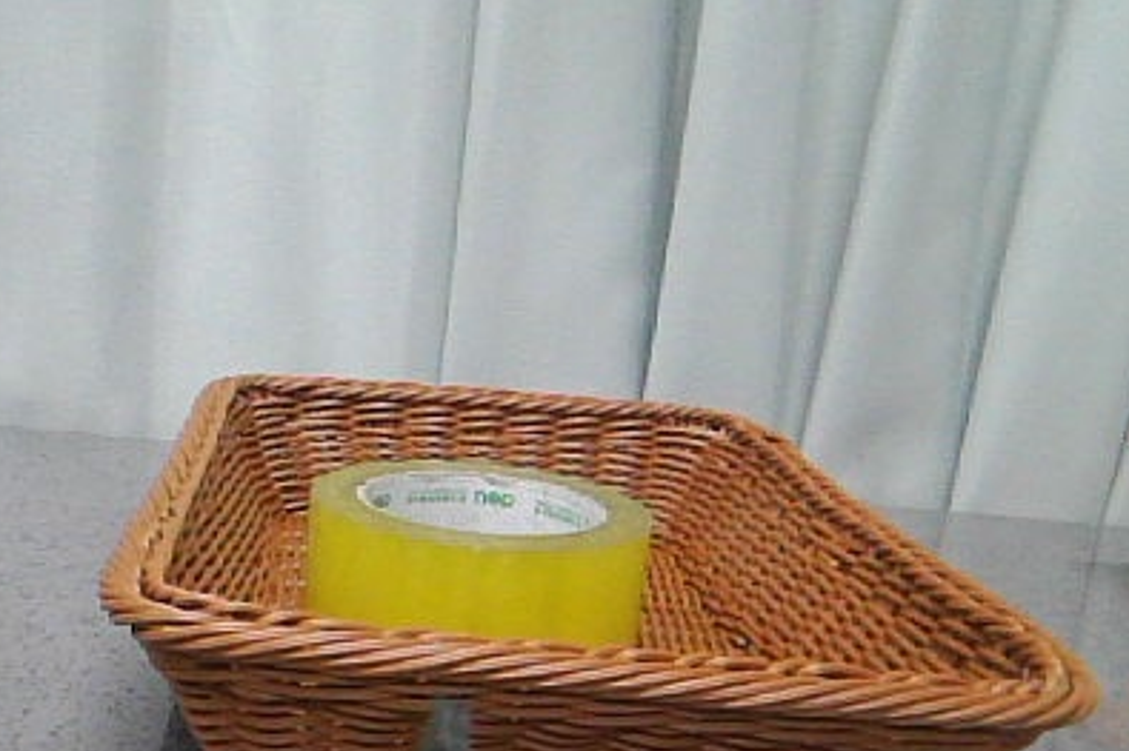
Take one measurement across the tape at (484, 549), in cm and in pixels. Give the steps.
True size ≈ 10.3 cm
Opposite edges: (310, 532), (643, 563)
Size in the image = √((643 - 310)² + (563 - 532)²) = 334 px
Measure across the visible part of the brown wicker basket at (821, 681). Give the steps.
True size ≈ 23.9 cm
Opposite edges: (103, 598), (1062, 647)
Size in the image = √((1062 - 103)² + (647 - 598)²) = 960 px
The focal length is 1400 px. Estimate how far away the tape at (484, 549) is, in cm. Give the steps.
Distance from the camera = focal length · true size / size in the image = 1400 · 10.3 / 334 = 43.2 cm
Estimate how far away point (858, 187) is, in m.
0.762
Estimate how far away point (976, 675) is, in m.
0.379
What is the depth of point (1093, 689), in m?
0.336
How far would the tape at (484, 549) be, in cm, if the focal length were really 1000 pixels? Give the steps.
Distance from the camera = focal length · true size / size in the image = 1000 · 10.3 / 334 = 30.8 cm
